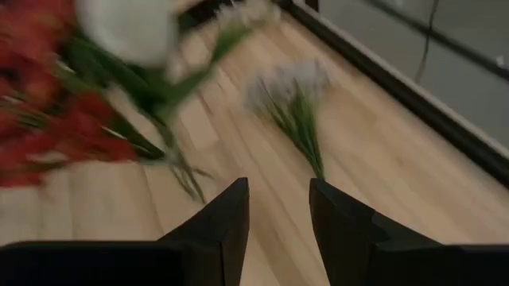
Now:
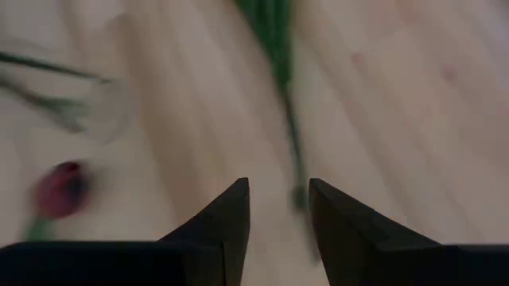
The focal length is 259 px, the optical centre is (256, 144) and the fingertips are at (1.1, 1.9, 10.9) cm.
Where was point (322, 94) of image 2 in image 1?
[340, 175]
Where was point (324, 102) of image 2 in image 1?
[342, 180]
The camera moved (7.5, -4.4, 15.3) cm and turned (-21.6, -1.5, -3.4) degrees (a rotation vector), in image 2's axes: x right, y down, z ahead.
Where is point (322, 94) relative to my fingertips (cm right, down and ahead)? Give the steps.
Match in image 1: (340, 175)
Lens distortion: small
With the camera's turn undone = (340, 175) rotated by (21.6, 1.5, 3.4) degrees = (351, 81)
Disparity in x = 351 - 322 = 29 px
Pixels from centre = 351 - 256 = 95 px
Depth = (focal length × move right - pixels from centre × move ahead) / disparity = (259 × 7.5 - 95 × 15.3) / 29 = (1942.5 - 1453.5) / 29 = 489 / 29 = 16.9 cm
Right of the camera = (x - centre x) × depth / focal length = (322 - 256) × 16.9 / 259 = 4.3 cm
Down from the camera = (y - centre y) × depth / focal length = (94 - 144) × 16.9 / 259 = -3.3 cm
Offset = (right, down, depth) - fingertips = (4.3, -3.3, 16.9) - (1.1, 1.9, 10.9) = (3.2, -5.2, 6.0) cm
Is that point where the fingertips would close? no
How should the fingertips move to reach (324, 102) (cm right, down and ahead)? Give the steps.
Match in image 1: (342, 180)
Lens distortion: small
With the camera's turn undone = (342, 180) rotated by (21.6, 1.5, 3.4) degrees = (352, 86)
Disparity in x = 352 - 324 = 28 px
Pixels from centre = 352 - 256 = 96 px
Depth = (focal length × move right - pixels from centre × move ahead) / disparity = (259 × 7.5 - 96 × 15.3) / 28 = (1942.5 - 1468.8) / 28 = 473.7 / 28 = 16.9 cm
Right of the camera = (x - centre x) × depth / focal length = (324 - 256) × 16.9 / 259 = 4.4 cm
Down from the camera = (y - centre y) × depth / focal length = (102 - 144) × 16.9 / 259 = -2.7 cm
Offset = (right, down, depth) - fingertips = (4.4, -2.7, 16.9) - (1.1, 1.9, 10.9) = (3.3, -4.6, 6.0) cm
Is that point where the fingertips would close? no
